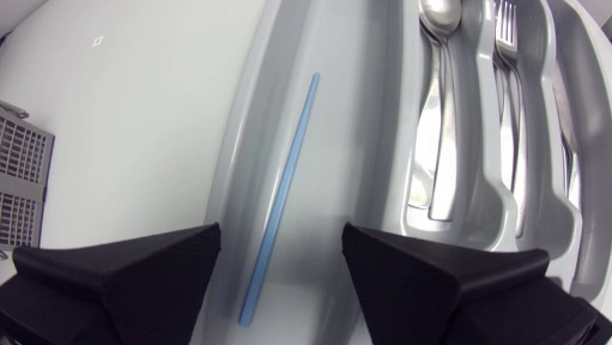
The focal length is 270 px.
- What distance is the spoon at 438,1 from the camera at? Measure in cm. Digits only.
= 17.0
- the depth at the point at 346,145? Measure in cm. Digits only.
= 17.4
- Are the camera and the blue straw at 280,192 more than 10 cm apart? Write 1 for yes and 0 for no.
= 1
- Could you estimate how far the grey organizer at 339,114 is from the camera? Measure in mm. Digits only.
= 179
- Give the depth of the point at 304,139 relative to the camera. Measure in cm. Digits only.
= 17.8
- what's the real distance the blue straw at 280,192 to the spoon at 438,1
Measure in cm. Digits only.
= 19.5
